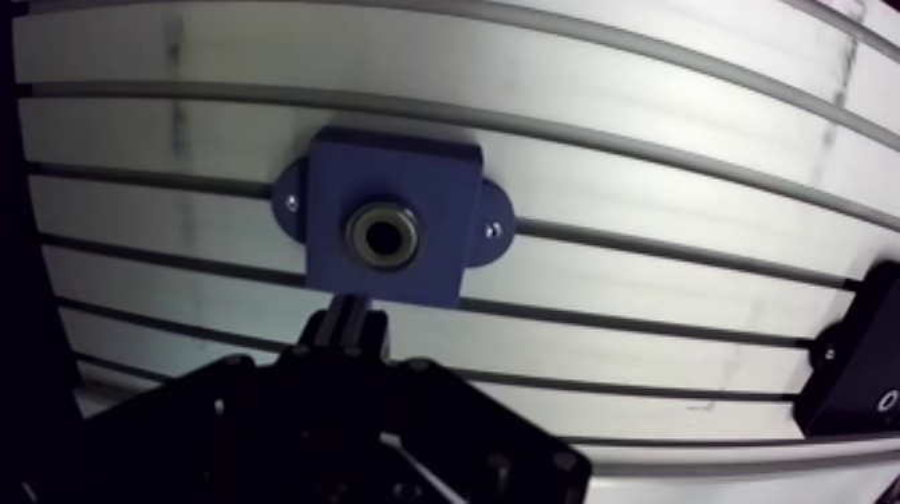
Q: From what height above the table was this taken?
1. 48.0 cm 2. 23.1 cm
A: 2
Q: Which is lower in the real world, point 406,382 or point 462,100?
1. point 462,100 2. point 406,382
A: 1
